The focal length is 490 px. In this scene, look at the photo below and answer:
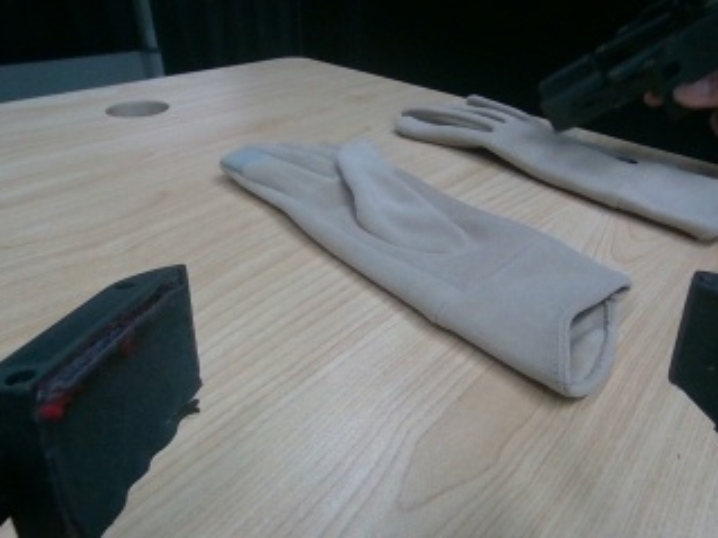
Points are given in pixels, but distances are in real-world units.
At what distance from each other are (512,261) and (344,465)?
0.139 meters

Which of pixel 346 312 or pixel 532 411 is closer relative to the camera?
pixel 532 411

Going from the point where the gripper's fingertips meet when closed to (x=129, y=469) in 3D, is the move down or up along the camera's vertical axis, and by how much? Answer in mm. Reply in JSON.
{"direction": "down", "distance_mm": 21}

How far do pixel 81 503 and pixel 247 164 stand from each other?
24.9 cm

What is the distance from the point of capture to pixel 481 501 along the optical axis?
0.447 feet

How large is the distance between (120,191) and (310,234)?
0.125 metres

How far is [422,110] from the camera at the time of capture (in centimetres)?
39.8

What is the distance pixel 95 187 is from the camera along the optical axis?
0.299 metres

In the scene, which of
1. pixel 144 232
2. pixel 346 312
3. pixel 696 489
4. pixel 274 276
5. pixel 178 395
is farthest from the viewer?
pixel 144 232

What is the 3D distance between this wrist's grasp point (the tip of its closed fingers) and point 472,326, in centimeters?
9.2

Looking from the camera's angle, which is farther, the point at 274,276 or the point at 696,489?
the point at 274,276

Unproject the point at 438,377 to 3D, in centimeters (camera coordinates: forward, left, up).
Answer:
(17.6, -2.9, -4.0)

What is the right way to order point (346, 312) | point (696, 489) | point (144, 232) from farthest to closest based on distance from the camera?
point (144, 232) > point (346, 312) > point (696, 489)

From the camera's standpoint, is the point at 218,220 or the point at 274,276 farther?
the point at 218,220

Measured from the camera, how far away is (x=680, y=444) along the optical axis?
152 millimetres

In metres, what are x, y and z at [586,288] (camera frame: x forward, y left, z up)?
(0.214, -0.103, -0.009)

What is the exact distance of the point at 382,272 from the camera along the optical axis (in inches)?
8.97

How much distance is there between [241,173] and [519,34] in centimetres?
39.4

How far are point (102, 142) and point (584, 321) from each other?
1.125 ft

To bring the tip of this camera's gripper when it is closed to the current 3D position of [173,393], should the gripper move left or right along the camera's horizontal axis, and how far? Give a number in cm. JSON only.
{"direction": "left", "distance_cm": 4.7}

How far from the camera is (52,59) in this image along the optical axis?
861 millimetres

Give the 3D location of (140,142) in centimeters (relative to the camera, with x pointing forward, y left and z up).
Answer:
(36.4, 15.9, 9.2)

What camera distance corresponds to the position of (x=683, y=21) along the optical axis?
279mm

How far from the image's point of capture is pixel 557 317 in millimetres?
199

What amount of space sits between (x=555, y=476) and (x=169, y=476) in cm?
11.4

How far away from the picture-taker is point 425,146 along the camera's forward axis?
1.203ft

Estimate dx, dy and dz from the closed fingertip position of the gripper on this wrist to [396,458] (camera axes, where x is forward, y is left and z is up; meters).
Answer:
(0.036, 0.005, -0.050)
